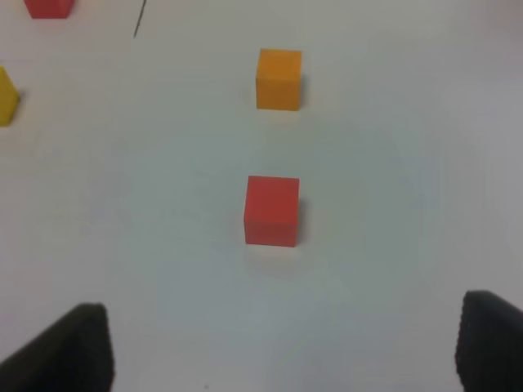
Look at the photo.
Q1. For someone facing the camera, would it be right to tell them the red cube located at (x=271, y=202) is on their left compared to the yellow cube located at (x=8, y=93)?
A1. yes

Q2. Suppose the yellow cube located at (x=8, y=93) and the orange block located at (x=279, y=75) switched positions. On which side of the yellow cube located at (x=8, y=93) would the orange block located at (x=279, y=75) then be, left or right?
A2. left

